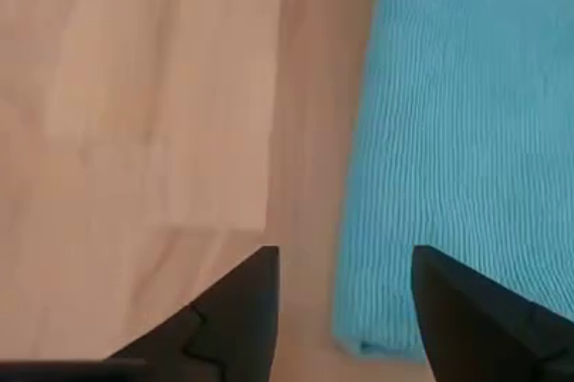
Could you tell me how far to the left or right the cloth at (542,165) is from the fingers?
1: 8.5 cm right
2: 8.5 cm left
1

How far does the arm still need to advance before the fingertips are even with the cloth?
1: 4.8 cm
2: 8.4 cm
2

